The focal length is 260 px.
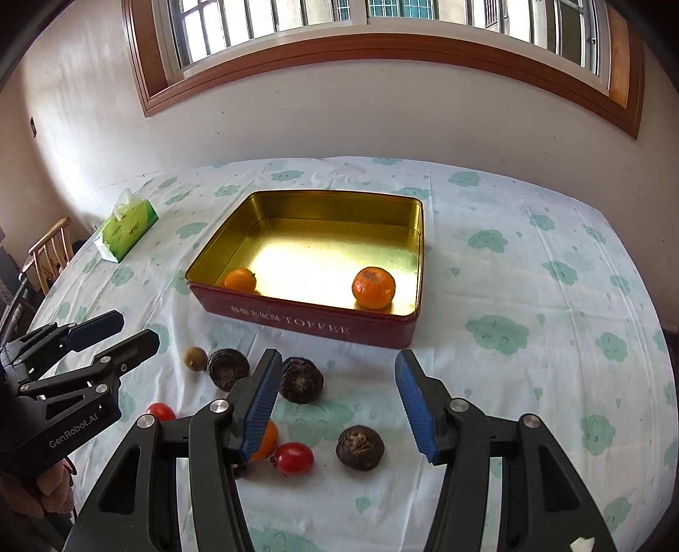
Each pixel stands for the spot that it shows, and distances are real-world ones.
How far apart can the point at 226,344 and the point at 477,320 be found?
0.834ft

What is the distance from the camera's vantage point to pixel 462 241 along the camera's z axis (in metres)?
0.311

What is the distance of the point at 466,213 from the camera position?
0.349 m

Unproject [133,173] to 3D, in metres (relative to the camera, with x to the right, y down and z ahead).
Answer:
(-0.937, -0.522, 0.831)

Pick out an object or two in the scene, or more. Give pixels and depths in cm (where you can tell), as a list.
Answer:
- wooden chair (48, 251)
- red toffee tin (304, 323): 22.8 cm
- green tissue pack (124, 231): 36.3 cm

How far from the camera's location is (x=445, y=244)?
1.016ft

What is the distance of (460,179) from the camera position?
0.415m

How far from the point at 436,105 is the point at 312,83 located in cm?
29.6

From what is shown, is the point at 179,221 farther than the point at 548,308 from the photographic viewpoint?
Yes

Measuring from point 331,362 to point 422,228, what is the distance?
16.2 cm

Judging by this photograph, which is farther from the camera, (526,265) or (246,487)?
(526,265)

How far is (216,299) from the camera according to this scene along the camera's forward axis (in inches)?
9.60

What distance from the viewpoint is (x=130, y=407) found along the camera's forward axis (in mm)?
195

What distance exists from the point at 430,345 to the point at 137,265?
0.457 metres

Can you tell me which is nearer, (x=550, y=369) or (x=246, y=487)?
(x=246, y=487)

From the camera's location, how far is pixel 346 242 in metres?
0.325

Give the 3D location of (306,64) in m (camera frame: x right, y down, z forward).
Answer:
(-0.078, -0.530, 0.447)

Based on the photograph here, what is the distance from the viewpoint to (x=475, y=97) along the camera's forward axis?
405mm
